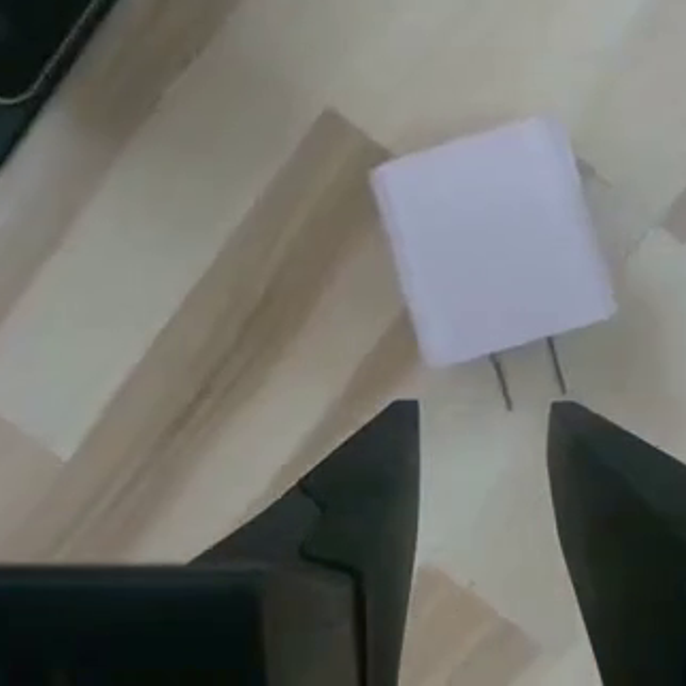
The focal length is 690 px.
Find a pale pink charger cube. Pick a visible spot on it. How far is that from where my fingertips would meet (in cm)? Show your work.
Where the fingertips would meet: at (486, 425), depth ≈ 10.9 cm
Pale pink charger cube: at (493, 239), depth ≈ 14.0 cm
Forward = object depth - fingertip depth = 14.0 - 10.9 = 3.1 cm
Right of the fingertips ≈ 0.4 cm
Down from the fingertips ≈ -3.2 cm
Straight-line distance = √(forward² + right² + down²) = √(3.1² + 0.4² + (-3.2)²) = 4.5 cm
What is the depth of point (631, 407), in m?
0.17
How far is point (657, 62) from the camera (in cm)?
16.0
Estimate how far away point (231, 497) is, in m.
0.17
